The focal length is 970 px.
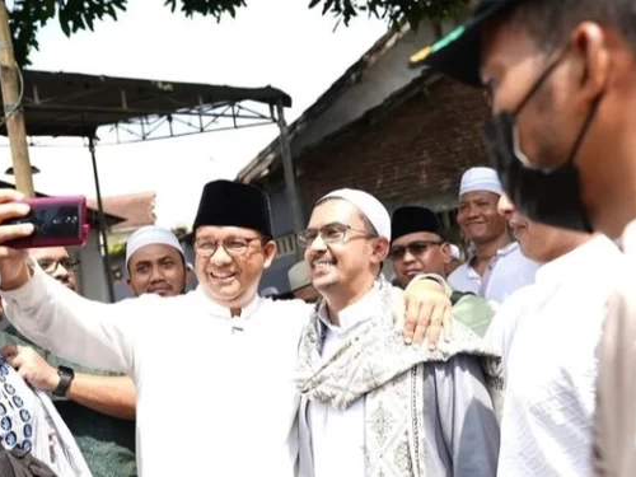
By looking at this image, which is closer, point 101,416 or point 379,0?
point 101,416

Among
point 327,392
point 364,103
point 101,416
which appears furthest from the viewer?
point 364,103

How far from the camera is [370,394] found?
3455 mm

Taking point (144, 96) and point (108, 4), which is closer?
point (108, 4)

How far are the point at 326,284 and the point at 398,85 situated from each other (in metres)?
11.4

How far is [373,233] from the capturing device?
3891mm

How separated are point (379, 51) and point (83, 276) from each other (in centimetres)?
696

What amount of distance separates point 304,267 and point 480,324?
3.25 meters

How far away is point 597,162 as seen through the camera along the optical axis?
1237mm

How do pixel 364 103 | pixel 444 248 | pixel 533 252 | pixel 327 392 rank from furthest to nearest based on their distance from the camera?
1. pixel 364 103
2. pixel 444 248
3. pixel 327 392
4. pixel 533 252

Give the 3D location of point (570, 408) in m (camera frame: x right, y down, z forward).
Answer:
(0.63, 0.43, 2.43)

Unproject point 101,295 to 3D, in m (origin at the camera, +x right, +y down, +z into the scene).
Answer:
(-4.03, 1.06, 18.04)

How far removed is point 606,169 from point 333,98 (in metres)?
13.8

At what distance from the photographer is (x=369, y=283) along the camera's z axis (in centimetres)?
380

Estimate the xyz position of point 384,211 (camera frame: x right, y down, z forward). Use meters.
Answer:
(0.27, -0.11, 3.98)

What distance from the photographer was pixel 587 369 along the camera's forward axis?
2.41 meters

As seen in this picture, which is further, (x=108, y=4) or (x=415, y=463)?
(x=108, y=4)

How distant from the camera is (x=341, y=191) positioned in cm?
400

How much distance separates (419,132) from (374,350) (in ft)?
35.9

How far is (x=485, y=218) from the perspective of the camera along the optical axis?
18.8 ft

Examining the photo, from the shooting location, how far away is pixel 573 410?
2431mm

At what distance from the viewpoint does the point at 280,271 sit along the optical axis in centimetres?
1442

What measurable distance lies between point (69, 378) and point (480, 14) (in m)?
3.00
